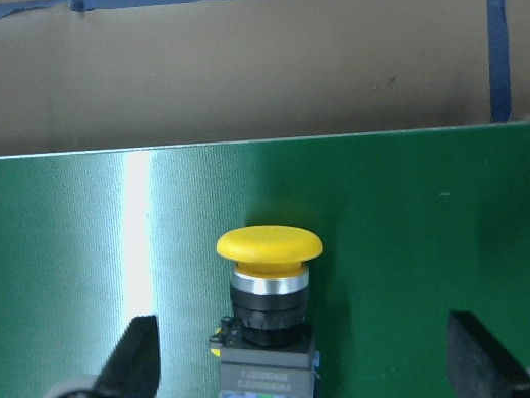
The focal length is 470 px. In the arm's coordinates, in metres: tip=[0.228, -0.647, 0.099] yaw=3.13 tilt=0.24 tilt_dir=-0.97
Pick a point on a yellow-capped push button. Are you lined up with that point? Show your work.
Yellow-capped push button: at (266, 250)
Spot straight below the gripper: (303, 308)
Offset right in the picture ≈ -0.013 m
Offset up in the picture ≈ 0.023 m
Picture right, in the arm's axes = (cos(yaw), sin(yaw)) = (cos(3.13), sin(3.13)) = (-1.000, 0.012)
Picture up, in the arm's axes = (-sin(yaw), cos(yaw)) = (-0.012, -1.000)
Move = offset right * picture right + offset up * picture up = -0.013 * (-1.000, 0.012) + 0.023 * (-0.012, -1.000) = (0.013, -0.023) m
Target = tip + move = (0.228, -0.647) + (0.013, -0.023) = (0.241, -0.670) m
Distance to move = sqrt(0.013^2 + (-0.023)^2) = 0.026 m
Lined up (within 0.02 m)? 0.026 >= 0.02, so no
